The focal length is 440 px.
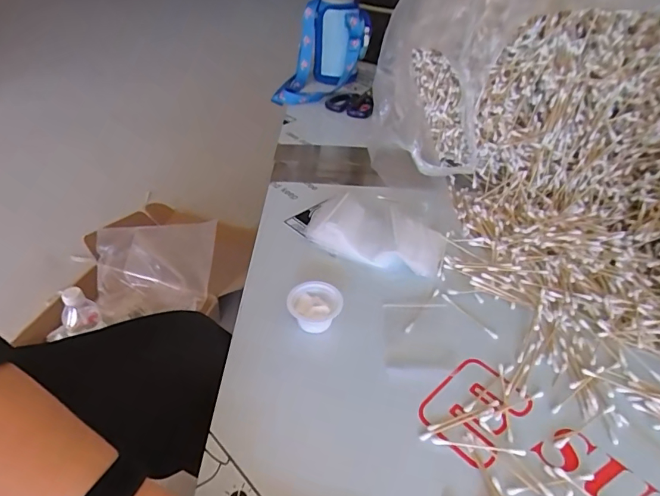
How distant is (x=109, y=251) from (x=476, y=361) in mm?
894

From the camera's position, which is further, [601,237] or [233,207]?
[233,207]

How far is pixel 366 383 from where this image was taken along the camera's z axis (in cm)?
40.8

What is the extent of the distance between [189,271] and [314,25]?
1.908ft

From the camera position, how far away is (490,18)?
21.73 inches

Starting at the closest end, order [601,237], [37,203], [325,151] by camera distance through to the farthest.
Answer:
[601,237] → [325,151] → [37,203]

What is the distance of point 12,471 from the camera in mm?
235

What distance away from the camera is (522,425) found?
1.236 ft

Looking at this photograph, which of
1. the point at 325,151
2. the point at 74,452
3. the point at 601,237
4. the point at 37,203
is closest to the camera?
the point at 74,452

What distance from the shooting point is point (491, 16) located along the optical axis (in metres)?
0.55

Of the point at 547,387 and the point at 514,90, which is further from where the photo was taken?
the point at 514,90

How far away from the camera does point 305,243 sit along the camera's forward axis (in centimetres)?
54.2

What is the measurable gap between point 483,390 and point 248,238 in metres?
0.90

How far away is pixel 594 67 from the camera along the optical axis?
552 millimetres

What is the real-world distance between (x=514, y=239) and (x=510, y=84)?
0.22 m

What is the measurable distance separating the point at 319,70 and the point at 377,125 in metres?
0.35

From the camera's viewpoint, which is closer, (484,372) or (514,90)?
(484,372)

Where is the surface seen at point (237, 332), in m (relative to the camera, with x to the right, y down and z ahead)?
(-0.096, 0.088, 0.460)

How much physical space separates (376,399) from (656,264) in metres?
0.35

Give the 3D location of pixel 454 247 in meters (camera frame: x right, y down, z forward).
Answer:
(0.152, 0.000, 0.540)

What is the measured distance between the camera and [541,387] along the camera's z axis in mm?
405

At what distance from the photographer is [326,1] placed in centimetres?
85.8

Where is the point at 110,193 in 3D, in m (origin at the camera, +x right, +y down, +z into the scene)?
(-0.699, -0.174, 1.412)
